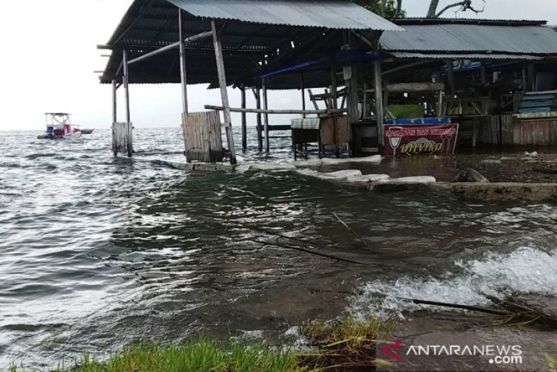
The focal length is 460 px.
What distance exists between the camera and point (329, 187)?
10438mm

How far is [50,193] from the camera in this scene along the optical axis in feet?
38.0

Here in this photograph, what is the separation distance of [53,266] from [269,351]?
12.0ft

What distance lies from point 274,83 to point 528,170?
1550 centimetres

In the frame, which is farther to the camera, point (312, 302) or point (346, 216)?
point (346, 216)

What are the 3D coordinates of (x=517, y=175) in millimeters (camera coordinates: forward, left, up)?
(10172, -5332, 233)

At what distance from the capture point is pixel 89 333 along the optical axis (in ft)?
11.5

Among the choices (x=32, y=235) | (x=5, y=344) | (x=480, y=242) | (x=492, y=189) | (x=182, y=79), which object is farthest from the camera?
(x=182, y=79)

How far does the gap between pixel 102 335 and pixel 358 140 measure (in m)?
14.5

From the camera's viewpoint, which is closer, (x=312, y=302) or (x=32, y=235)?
(x=312, y=302)

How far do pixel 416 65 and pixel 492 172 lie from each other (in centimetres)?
953

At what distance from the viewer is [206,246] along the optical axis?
594cm

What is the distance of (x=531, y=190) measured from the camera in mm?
8195

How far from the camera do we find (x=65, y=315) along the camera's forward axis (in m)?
3.90

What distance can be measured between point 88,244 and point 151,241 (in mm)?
851

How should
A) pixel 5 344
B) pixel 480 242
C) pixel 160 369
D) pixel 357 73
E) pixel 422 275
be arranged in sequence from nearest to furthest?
pixel 160 369 → pixel 5 344 → pixel 422 275 → pixel 480 242 → pixel 357 73

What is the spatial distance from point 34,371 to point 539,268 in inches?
176

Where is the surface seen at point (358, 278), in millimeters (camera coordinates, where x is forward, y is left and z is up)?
(4434, -778, -895)

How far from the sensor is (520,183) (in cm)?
835

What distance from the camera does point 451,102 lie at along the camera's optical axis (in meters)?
17.6

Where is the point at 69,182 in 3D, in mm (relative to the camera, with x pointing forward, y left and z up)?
(13781, 6299, 105)

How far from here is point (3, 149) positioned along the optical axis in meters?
34.2

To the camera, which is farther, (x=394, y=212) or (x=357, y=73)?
(x=357, y=73)
